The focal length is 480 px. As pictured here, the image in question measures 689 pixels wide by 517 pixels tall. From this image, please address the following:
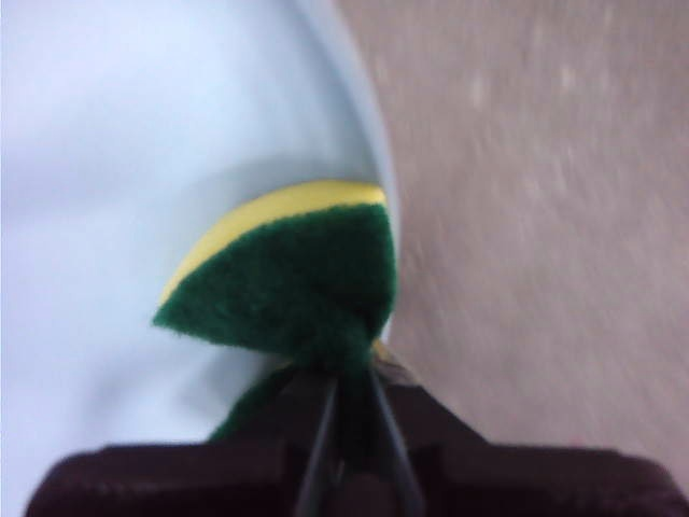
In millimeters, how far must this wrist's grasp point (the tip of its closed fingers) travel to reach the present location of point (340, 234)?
37

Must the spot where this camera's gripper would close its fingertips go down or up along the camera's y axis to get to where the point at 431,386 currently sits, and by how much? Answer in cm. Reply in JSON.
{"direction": "down", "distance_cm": 5.4}

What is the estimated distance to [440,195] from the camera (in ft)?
1.099

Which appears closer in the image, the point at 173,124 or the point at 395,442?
the point at 395,442

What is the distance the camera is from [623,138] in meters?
0.407

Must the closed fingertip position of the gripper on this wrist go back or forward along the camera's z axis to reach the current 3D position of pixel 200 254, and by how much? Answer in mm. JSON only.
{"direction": "forward", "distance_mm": 69}

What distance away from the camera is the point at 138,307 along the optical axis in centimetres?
21.4

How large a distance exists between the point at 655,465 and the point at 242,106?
0.195 metres

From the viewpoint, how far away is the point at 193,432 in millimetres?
211

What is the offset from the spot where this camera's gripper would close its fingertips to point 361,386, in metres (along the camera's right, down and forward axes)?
(0.002, 0.004, -0.021)

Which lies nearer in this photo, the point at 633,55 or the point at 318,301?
the point at 318,301

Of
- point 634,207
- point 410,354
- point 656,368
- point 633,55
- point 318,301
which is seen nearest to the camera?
point 318,301

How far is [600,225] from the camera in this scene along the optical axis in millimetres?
375

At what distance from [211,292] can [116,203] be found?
6.8 cm

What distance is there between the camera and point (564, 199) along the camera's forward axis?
1.212 feet

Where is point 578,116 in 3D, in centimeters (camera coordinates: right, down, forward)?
(18.2, -11.4, 39.5)

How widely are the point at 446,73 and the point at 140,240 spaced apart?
0.833ft

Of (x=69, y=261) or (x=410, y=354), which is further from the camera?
(x=410, y=354)

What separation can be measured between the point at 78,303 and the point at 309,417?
0.525ft

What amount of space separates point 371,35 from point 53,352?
279mm

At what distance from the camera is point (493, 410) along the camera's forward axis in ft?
1.018

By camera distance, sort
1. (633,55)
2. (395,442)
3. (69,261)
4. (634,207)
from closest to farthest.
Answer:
(395,442), (69,261), (634,207), (633,55)

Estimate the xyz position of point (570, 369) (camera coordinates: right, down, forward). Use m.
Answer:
(0.149, 0.078, 0.336)

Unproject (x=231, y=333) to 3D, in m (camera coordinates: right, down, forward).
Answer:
(-0.044, 0.028, 0.176)

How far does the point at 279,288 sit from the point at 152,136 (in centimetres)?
10.6

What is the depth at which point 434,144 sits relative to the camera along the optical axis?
34.3 centimetres

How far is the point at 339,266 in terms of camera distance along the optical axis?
0.146 m
